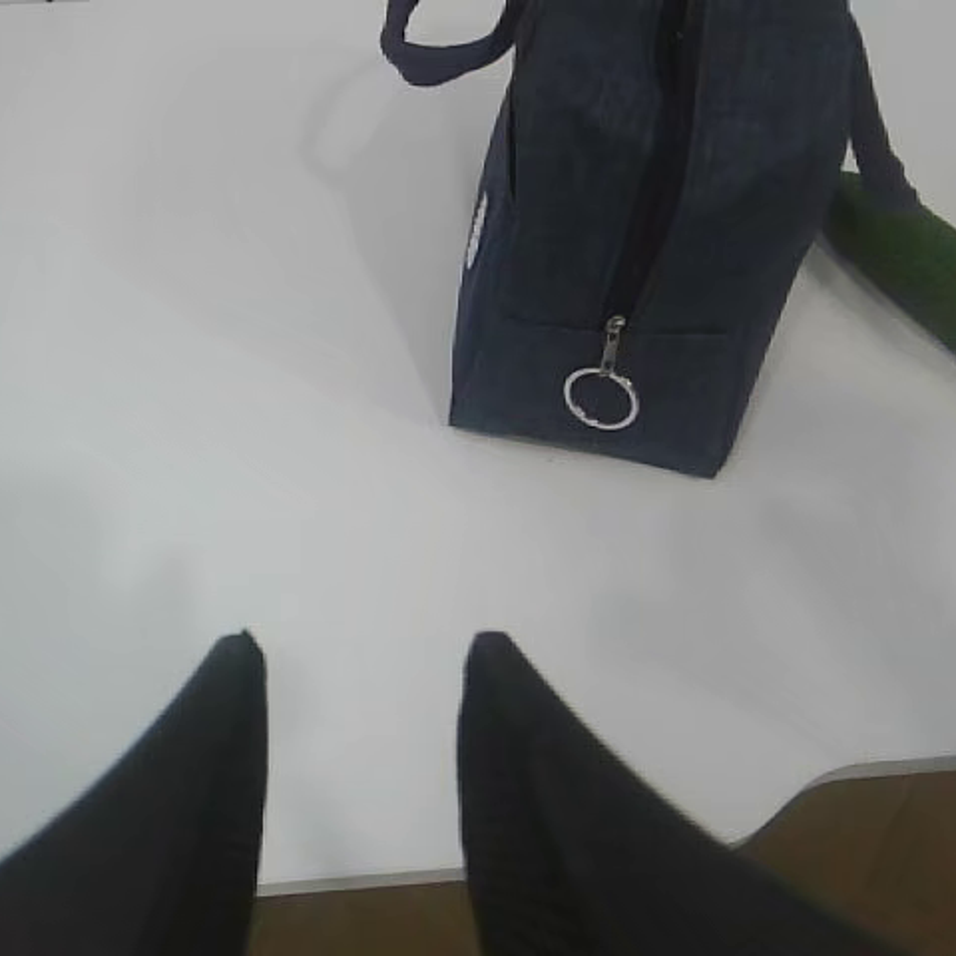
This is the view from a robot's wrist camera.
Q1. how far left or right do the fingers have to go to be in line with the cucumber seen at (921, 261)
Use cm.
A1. 19.3 to the right

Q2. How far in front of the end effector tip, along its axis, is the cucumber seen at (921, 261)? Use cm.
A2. 24.0

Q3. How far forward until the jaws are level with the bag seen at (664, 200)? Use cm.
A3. 14.5

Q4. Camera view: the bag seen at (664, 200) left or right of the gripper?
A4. right

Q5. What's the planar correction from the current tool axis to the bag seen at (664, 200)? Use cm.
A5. 7.4 to the right / 4.6 up

